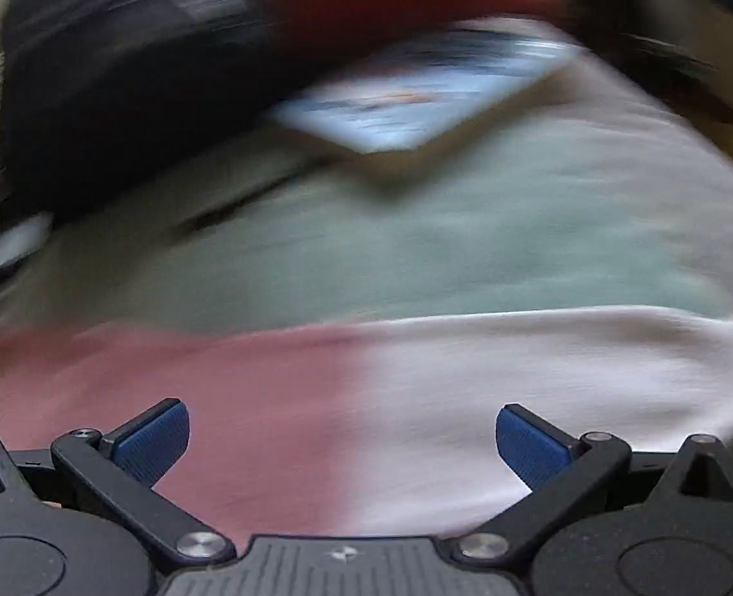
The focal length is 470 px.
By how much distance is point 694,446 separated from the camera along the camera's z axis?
7.8 cm

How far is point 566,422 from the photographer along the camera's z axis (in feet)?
0.63

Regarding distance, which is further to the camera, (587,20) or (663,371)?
(587,20)

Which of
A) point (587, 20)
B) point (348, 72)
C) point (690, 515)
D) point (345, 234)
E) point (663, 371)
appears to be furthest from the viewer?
point (587, 20)

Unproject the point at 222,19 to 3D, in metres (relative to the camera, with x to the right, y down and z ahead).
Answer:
(-0.120, -0.236, 0.344)

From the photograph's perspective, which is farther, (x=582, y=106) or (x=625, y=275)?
(x=582, y=106)

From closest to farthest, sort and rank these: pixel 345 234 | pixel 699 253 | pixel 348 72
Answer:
1. pixel 699 253
2. pixel 345 234
3. pixel 348 72

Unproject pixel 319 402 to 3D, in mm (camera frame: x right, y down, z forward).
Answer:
(-23, 50, 226)

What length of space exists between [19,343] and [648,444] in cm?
42.4

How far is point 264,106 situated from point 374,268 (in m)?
0.26

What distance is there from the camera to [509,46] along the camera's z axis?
0.44m

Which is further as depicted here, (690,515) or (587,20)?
(587,20)

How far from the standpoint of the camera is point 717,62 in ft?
3.60

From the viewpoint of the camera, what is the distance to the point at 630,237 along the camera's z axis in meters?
0.26

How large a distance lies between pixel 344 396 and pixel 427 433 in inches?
1.75

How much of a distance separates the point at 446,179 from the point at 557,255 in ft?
0.36

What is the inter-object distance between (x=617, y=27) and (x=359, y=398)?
1.77 metres

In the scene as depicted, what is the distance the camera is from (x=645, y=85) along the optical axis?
1.30m

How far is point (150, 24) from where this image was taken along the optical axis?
335 mm

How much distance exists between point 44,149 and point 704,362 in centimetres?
51.4

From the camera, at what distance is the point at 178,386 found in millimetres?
253

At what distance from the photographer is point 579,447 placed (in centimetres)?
8.9

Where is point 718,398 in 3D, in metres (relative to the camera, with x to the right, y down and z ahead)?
(0.167, 0.047, 0.178)
